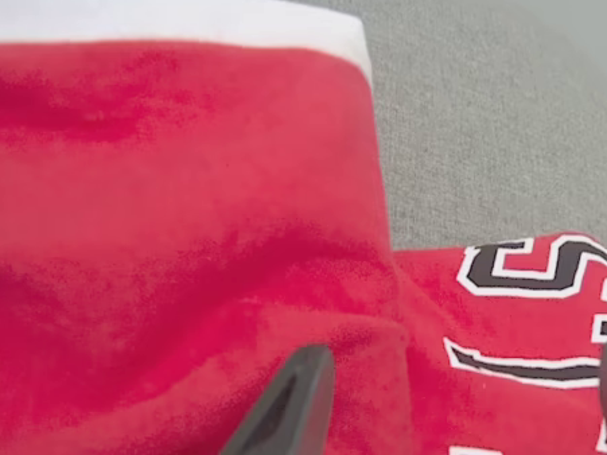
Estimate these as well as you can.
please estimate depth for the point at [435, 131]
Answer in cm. I'd say 26.0 cm.
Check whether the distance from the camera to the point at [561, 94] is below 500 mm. Yes.
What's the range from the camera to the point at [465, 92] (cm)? The depth is 28.2 cm.
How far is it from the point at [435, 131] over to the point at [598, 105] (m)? About 0.097 m, straight-line.
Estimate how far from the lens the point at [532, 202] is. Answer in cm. It's 24.6 cm away.
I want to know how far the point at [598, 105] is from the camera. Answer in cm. Depth: 30.0 cm.
